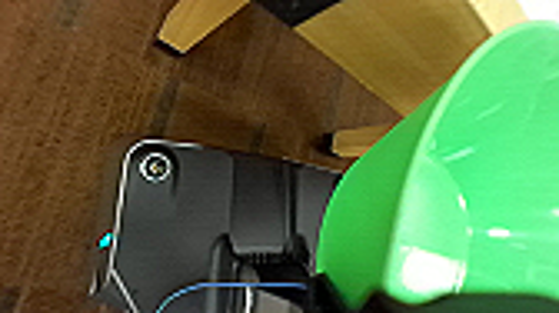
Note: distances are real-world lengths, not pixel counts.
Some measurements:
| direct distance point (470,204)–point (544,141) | 2.0 inches |
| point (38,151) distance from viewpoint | 28.8 inches |
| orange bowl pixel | no orange bowl visible |
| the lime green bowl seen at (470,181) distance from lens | 7.2 inches |
